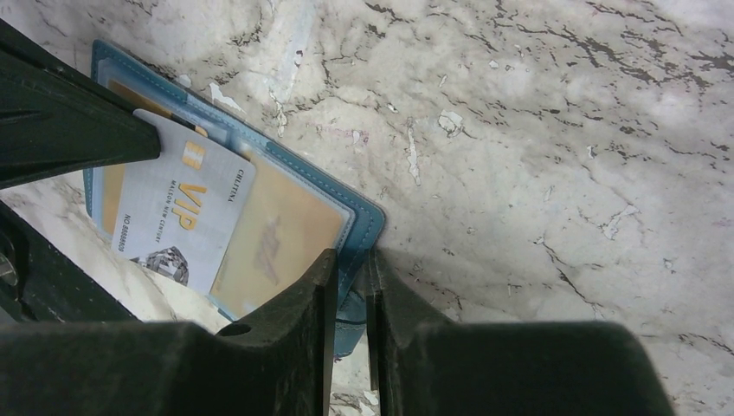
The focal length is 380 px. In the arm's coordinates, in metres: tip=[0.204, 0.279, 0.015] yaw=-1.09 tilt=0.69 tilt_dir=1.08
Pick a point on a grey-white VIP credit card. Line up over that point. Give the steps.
Grey-white VIP credit card: pixel (182, 212)
Spot straight below the gripper: (353, 255)
Offset right in the image: about -0.086 m
Offset up in the image: about 0.009 m
Image right, in the arm's axes = (cos(yaw), sin(yaw)) = (cos(-1.09), sin(-1.09)) = (0.462, -0.887)
Image up, in the arm's axes = (-sin(yaw), cos(yaw)) = (0.887, 0.462)
Move = offset right * image right + offset up * image up = -0.086 * (0.462, -0.887) + 0.009 * (0.887, 0.462) = (-0.032, 0.080) m
New position = tip + move = (0.204, 0.279) + (-0.032, 0.080) = (0.172, 0.359) m
Distance to move = sqrt((-0.032)^2 + 0.080^2) = 0.086 m
Lined up already (within 0.02 m)? 0.086 >= 0.02, so no
